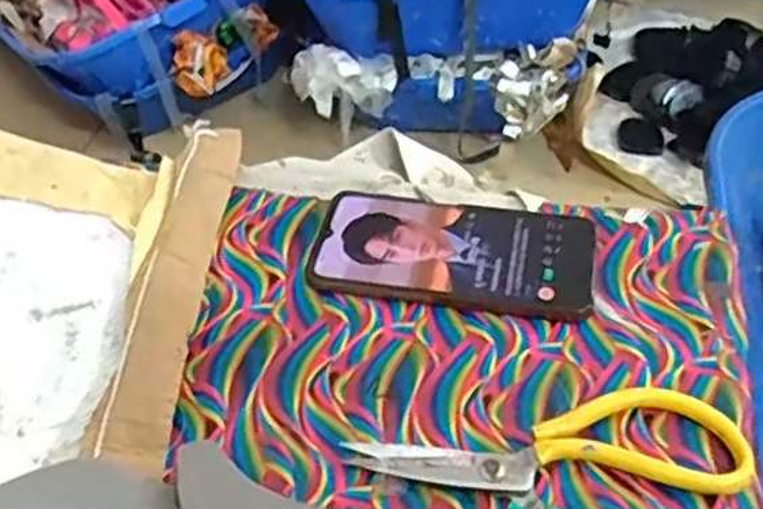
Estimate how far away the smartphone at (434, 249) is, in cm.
48.7
